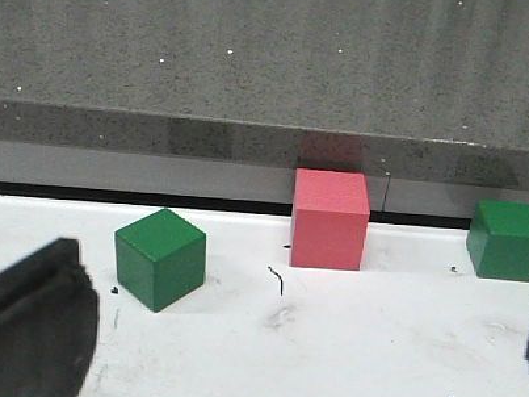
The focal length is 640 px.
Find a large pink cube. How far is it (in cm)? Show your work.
Position in the image: (330, 197)
Edge pixels: (327, 267), (334, 171)
Apparent span = √((334 − 327)² + (267 − 171)²) = 96 px
Real span ≈ 8.1 cm
Depth = focal length × real span / apparent span = 640 × 8.1 / 96 = 54.0 cm
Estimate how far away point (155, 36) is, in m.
0.69
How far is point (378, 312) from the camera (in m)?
0.51
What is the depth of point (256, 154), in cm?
56.9
